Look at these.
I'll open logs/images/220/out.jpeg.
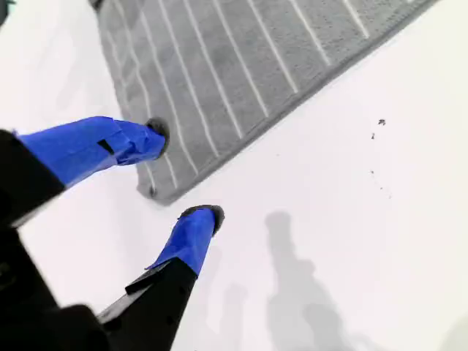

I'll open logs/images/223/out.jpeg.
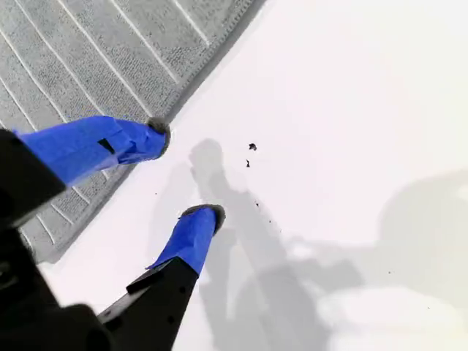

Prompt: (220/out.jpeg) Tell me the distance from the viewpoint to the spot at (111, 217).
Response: 28.4 cm or so.

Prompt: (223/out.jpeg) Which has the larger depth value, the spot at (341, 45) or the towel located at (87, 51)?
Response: the towel located at (87, 51)

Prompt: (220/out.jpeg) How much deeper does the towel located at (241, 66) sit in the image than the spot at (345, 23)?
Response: Roughly 3.6 cm farther from the camera.

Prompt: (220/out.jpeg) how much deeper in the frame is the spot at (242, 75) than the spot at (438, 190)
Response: Close to 6.7 cm.

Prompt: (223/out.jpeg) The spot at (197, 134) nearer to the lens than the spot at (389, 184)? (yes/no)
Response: no

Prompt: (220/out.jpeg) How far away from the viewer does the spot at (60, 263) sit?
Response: 32.4 cm from the camera.

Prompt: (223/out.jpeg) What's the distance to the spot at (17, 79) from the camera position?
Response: Roughly 22.8 cm from the viewpoint.

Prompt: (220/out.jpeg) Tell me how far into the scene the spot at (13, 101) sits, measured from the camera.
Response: Close to 43.3 cm.

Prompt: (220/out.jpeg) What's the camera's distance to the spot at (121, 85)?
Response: 29.8 cm or so.

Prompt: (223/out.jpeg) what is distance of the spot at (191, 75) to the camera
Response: It's about 16.9 cm away.

